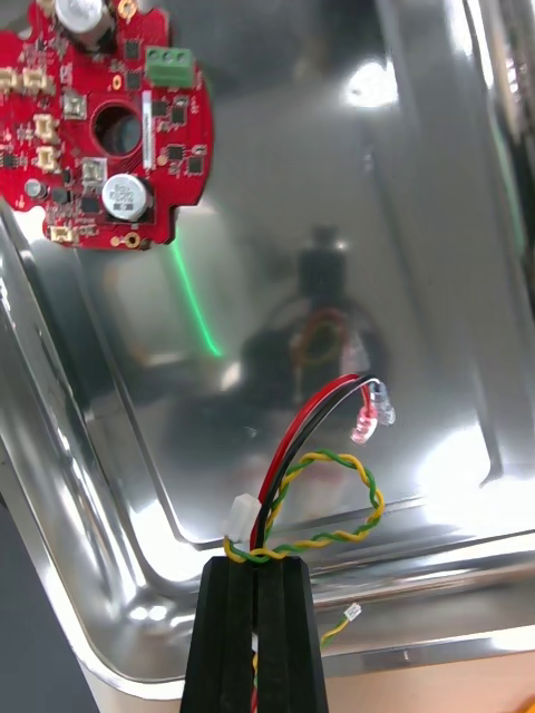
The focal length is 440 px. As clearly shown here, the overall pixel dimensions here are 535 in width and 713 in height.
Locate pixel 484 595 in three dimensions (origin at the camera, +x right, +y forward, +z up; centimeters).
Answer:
(9.8, 18.9, -10.4)

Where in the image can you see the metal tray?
(468, 277)

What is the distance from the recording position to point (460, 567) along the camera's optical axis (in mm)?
196

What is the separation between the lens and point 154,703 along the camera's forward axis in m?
0.24

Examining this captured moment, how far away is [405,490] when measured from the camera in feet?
0.64

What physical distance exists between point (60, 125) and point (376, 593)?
0.24 metres

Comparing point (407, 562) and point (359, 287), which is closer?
point (359, 287)

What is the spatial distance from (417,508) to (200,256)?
146 millimetres

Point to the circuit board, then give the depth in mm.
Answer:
(105,123), 169 mm

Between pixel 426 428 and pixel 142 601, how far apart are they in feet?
0.54

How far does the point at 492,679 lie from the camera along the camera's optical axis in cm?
21.1

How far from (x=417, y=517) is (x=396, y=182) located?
0.14 m

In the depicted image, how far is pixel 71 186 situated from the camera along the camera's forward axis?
17.2cm

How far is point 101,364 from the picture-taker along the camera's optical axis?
20.0 centimetres

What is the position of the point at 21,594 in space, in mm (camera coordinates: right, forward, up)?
(-126, 232, -127)

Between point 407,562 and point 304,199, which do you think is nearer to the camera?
point 304,199

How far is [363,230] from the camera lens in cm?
17.4

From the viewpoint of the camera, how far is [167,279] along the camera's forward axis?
0.19 m

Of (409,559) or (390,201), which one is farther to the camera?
(409,559)
